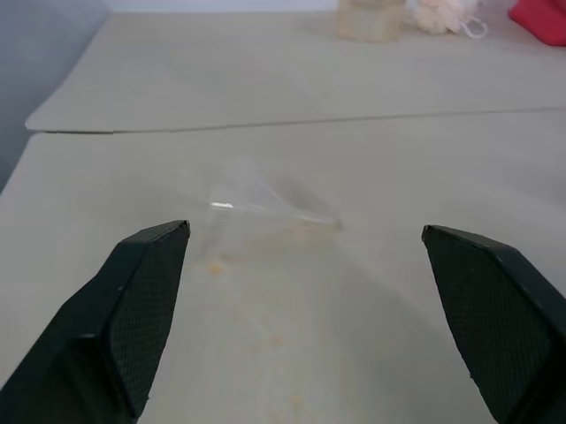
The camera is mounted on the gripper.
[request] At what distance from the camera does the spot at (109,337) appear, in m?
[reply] Depth: 0.057 m.
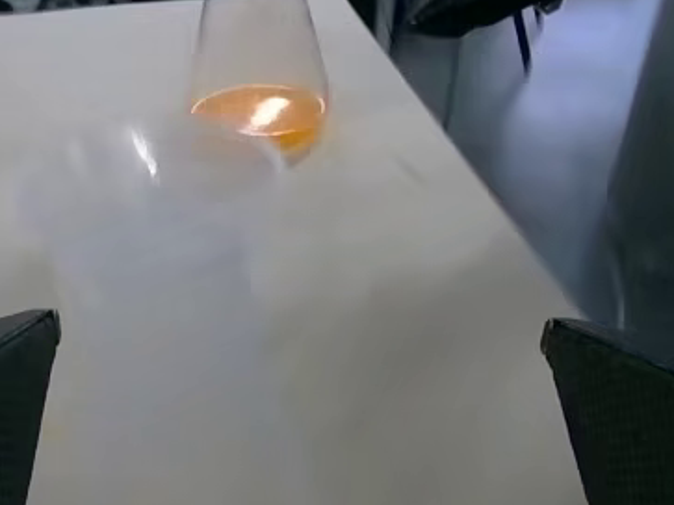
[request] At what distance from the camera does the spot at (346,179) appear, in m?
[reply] Depth: 0.428 m.
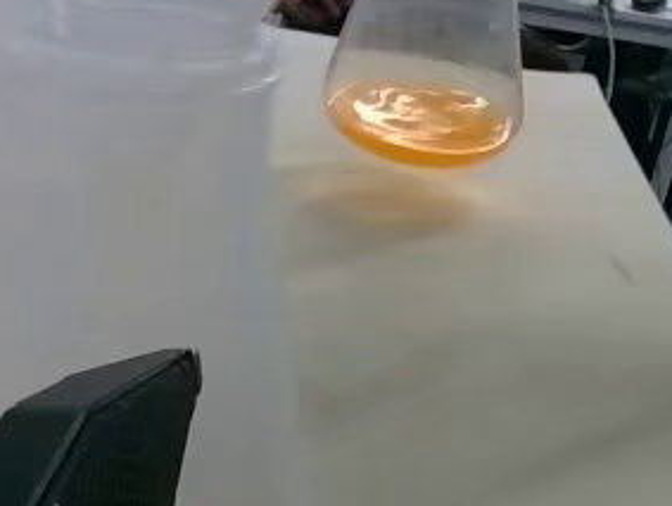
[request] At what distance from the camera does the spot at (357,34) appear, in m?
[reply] Depth: 0.430 m.
